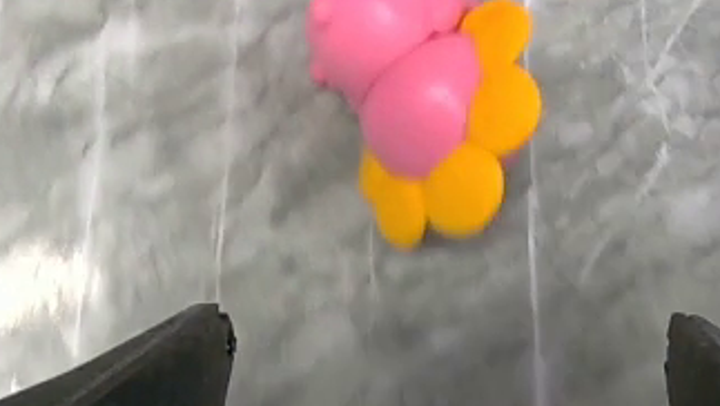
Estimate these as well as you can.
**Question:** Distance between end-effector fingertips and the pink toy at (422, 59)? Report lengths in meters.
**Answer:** The Euclidean distance from the gripper fingertips to the pink toy at (422, 59) is 0.059 m.

